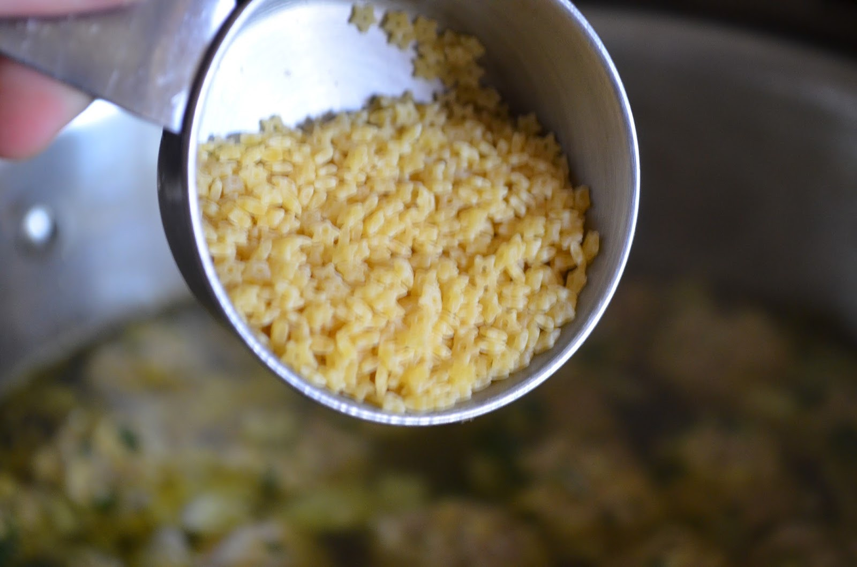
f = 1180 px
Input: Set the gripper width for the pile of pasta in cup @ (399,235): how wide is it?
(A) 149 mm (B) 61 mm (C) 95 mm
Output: B
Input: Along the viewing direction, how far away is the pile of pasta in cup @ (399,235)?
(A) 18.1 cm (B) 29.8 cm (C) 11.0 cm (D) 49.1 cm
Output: A
